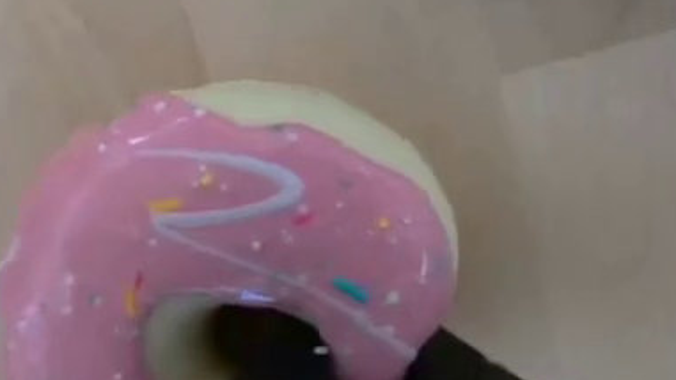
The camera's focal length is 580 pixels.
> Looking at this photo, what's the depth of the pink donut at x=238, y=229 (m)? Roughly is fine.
0.07m
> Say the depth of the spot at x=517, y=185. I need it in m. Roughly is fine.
0.10m
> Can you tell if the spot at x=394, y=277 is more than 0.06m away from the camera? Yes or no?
yes
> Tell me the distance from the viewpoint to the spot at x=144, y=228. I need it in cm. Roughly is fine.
7cm
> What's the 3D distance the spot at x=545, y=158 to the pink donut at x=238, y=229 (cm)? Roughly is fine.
5cm
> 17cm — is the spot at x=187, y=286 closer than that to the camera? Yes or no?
yes
